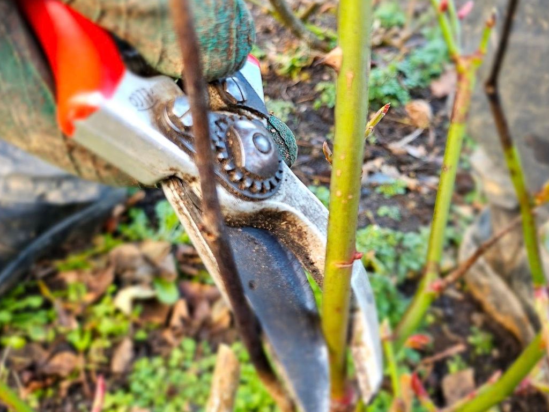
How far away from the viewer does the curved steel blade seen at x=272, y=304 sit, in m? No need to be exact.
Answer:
0.22 meters
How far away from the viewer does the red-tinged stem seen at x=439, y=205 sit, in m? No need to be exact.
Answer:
0.22 meters
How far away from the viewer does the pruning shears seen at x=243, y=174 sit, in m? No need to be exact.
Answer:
0.20 meters
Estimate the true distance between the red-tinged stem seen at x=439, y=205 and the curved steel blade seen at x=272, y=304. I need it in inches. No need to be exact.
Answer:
2 inches
